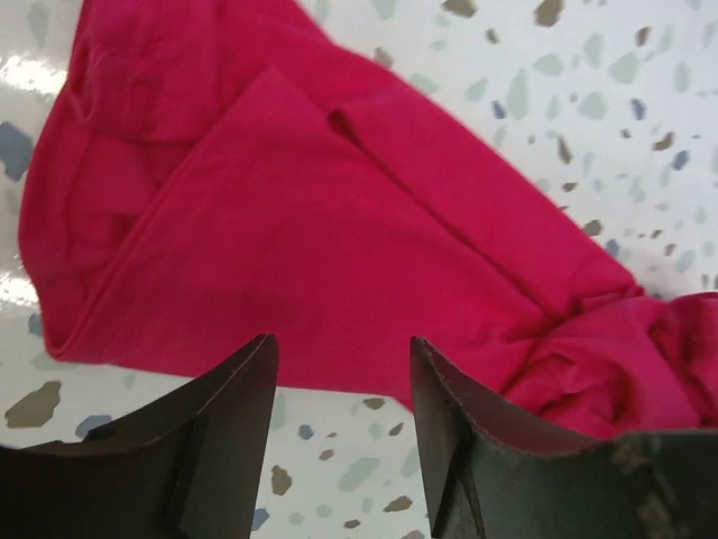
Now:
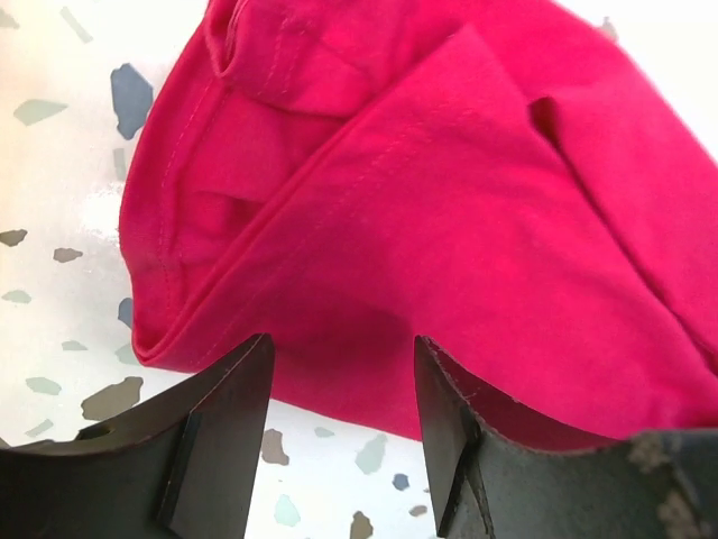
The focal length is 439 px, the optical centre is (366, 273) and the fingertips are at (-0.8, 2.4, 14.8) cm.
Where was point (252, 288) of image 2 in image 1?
[141, 284]
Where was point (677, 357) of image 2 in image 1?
[493, 287]
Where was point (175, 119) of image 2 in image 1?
[55, 160]
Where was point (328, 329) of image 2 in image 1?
[212, 308]
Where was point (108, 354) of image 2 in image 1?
[24, 364]
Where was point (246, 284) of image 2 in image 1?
[134, 282]
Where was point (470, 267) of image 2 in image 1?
[315, 241]
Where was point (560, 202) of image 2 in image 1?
[370, 183]
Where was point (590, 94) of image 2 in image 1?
[370, 103]
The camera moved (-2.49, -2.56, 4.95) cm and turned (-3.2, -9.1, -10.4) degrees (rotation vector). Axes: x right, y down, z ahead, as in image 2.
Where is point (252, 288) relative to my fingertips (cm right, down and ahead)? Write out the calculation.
In image 1: (141, 284)
Lens distortion: small
Without the rotation = (141, 284) rotated by (3.2, 9.1, 10.4) degrees = (226, 227)
Parallax in y = 227 − 288 = -61 px
Pixels from centre = 227 − 273 = -46 px
Depth = (focal length × move down − pixels from centre × move ahead) / parallax = (439 × (-2.56) − (-46) × 4.95) / (-61) = (-1123.84 − (-227.7)) / (-61) = -896.14 / (-61) = 14.7 cm
Right of the camera = (x − centre x) × depth / focal length = (252 − 366) × 14.7 / 439 = -3.8 cm
Down from the camera = (y − centre y) × depth / focal length = (288 − 273) × 14.7 / 439 = 0.5 cm
Offset = (right, down, depth) − fingertips = (-3.8, 0.5, 14.7) − (-0.8, 2.4, 14.8) = (-3.0, -1.9, -0.1) cm
Between the fingers? maybe
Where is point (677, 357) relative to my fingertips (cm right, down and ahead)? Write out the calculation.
In image 1: (493, 287)
Lens distortion: small
Without the rotation = (493, 287) rotated by (3.2, 9.1, 10.4) degrees = (569, 293)
Parallax in x = 569 − 677 = -108 px
Pixels from centre = 569 − 366 = 203 px
Depth = (focal length × move right − pixels from centre × move ahead) / parallax = (439 × (-2.49) − 203 × 4.95) / (-108) = (-1093.11 − 1004.85) / (-108) = -2097.96 / (-108) = 19.4 cm
Right of the camera ≈ 13.9 cm
Down from the camera ≈ 3.8 cm
Offset = (right, down, depth) − fingertips = (13.9, 3.8, 19.4) − (-0.8, 2.4, 14.8) = (14.7, 1.4, 4.6) cm
Between the fingers? no
